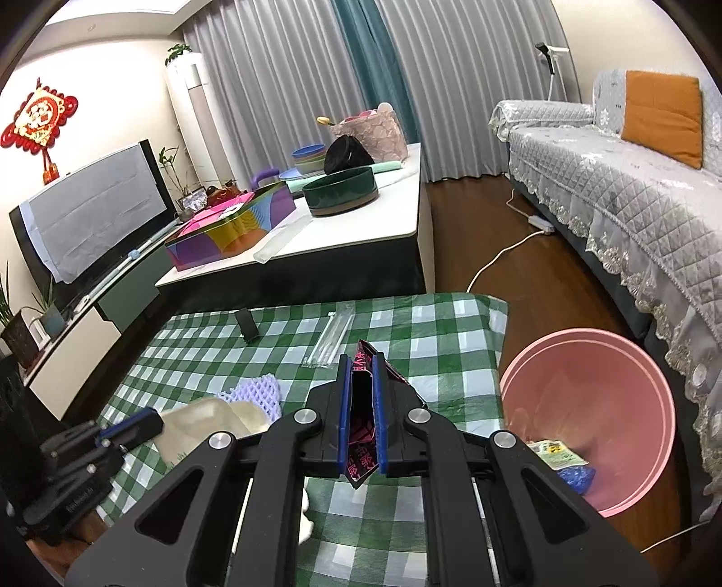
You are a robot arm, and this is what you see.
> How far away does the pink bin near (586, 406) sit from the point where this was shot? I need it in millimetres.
311mm
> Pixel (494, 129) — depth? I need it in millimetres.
1353mm
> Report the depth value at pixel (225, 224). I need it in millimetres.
440mm
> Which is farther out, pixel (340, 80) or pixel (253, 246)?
pixel (340, 80)
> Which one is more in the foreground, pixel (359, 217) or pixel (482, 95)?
pixel (359, 217)
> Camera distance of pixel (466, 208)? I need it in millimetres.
1450mm
